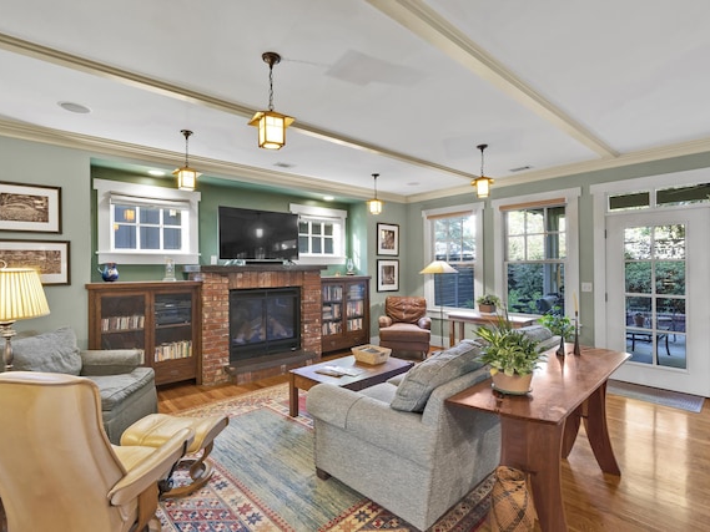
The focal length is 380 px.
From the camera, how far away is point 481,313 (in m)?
5.46

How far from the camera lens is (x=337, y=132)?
3.54m

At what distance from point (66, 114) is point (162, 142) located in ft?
2.78

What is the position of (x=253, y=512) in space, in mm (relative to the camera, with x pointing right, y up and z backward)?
(-560, -1366, -2107)

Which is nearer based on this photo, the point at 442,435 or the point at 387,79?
the point at 442,435

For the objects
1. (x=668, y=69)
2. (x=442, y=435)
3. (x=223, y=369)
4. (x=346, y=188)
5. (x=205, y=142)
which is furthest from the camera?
(x=346, y=188)

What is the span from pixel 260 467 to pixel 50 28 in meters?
2.82

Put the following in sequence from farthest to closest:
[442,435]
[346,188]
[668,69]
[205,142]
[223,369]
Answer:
[346,188], [223,369], [205,142], [668,69], [442,435]

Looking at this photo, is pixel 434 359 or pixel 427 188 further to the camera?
pixel 427 188

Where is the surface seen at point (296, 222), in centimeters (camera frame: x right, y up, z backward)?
(-85, 63, -551)

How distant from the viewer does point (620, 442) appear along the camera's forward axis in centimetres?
296

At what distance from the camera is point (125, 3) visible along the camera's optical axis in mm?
1771

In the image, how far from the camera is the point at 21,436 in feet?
4.47

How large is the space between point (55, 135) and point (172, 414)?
2.78m

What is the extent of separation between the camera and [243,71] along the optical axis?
2.40 metres

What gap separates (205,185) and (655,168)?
5.29m

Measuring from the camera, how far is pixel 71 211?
3597 millimetres

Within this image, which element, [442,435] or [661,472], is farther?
[661,472]

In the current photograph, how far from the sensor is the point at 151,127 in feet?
11.1

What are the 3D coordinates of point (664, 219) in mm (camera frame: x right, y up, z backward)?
(3337, 499, -4165)

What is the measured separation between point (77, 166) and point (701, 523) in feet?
17.4

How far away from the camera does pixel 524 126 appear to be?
3.42 meters

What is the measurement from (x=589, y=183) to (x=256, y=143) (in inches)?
155
